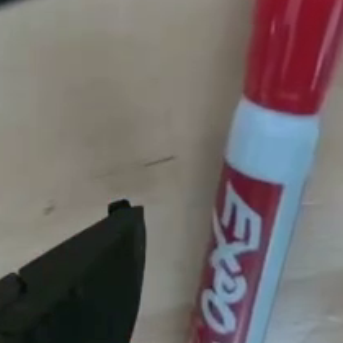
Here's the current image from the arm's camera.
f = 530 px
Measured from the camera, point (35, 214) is 121 millimeters away.
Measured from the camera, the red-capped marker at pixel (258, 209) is 101 millimeters away.
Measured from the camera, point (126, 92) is 108 millimeters away.
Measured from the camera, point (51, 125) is 111 millimeters away.
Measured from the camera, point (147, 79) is 106 millimeters away.
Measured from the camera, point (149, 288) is 129 millimeters away.
